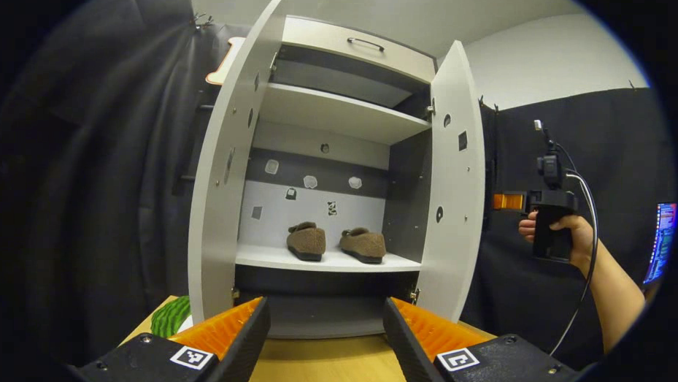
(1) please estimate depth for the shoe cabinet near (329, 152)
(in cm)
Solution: 78.1 cm
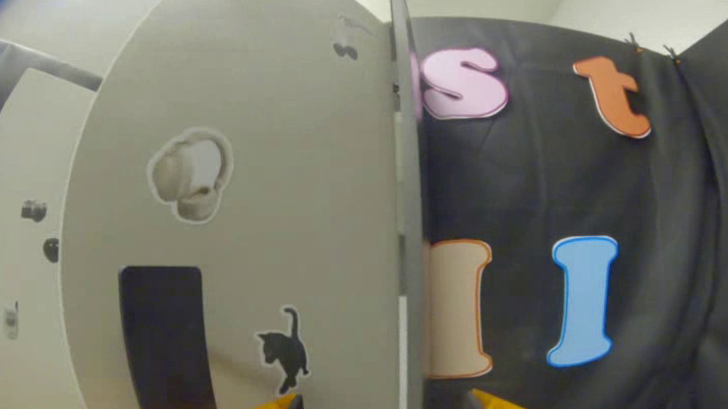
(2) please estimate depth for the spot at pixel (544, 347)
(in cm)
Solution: 52.5 cm
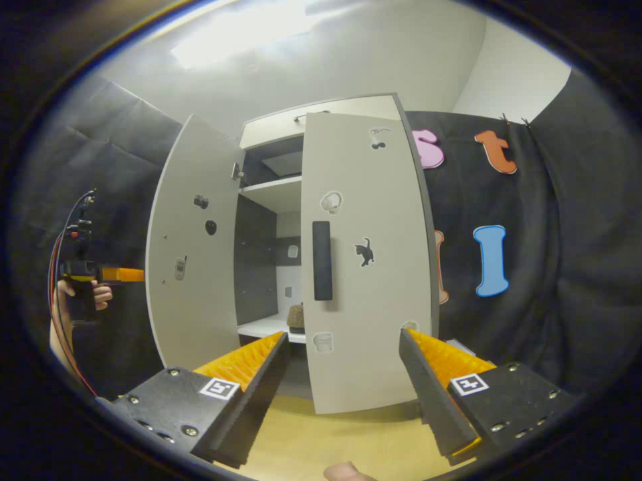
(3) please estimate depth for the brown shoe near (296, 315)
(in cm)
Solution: 49.6 cm
